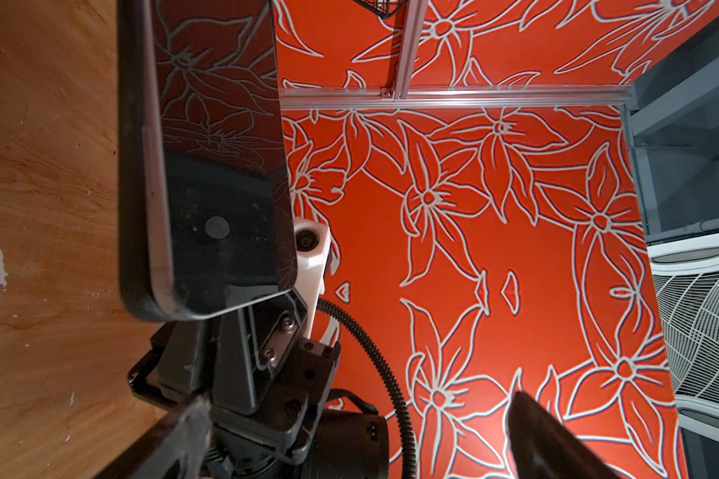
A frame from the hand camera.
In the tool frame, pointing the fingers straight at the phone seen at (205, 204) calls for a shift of 5 cm to the left and 5 cm up.
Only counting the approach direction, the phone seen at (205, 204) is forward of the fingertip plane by 3 cm.
